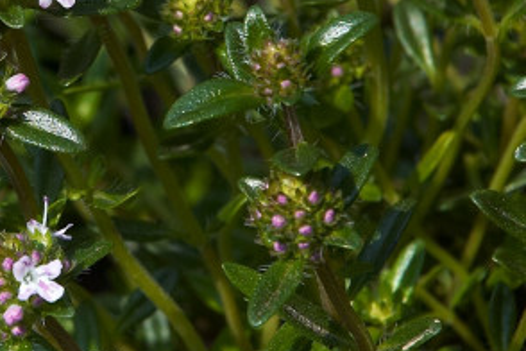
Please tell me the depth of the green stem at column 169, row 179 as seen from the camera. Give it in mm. Its depth is about 287 mm.
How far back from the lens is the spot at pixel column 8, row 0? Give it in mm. The depth is 263 mm.
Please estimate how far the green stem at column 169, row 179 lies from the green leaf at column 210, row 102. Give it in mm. 22 mm
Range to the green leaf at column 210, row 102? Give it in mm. 268 mm or so.
